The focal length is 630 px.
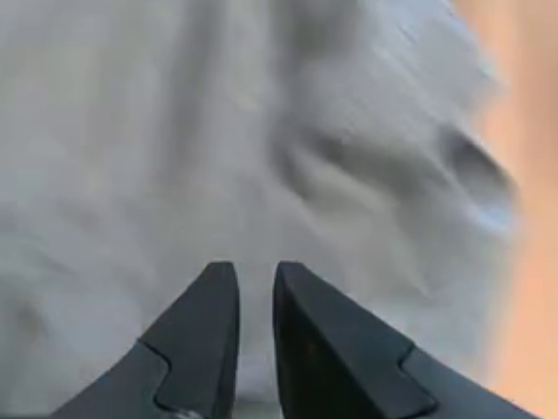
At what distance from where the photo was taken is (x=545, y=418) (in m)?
0.220

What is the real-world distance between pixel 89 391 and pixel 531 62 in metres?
0.249

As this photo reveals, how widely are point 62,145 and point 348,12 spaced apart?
0.113m

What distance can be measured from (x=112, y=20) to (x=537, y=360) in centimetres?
18.3

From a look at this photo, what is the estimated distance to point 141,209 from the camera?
0.192 metres

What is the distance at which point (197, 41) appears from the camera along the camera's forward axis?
0.712ft

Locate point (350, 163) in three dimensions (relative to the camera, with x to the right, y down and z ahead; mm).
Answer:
(22, -15, 210)

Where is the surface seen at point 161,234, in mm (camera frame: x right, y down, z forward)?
(-37, 8, 191)

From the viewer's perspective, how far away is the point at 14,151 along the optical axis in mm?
183

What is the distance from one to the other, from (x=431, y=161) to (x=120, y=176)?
10.3 cm

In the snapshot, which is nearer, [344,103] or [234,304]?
[234,304]

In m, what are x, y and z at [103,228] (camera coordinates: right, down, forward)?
(-0.054, 0.006, 0.186)

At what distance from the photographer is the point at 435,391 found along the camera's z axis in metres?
0.067

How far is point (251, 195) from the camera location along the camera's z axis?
203 mm

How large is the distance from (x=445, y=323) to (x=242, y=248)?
70mm

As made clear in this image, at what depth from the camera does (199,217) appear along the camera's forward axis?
0.645ft

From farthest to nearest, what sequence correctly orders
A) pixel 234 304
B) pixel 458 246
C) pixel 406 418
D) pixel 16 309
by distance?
pixel 458 246
pixel 16 309
pixel 234 304
pixel 406 418

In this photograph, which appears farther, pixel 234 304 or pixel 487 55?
pixel 487 55

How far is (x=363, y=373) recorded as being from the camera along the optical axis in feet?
0.227

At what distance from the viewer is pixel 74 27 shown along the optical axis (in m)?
0.204

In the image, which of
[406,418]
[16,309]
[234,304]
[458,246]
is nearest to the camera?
[406,418]

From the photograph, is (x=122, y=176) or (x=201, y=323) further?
(x=122, y=176)
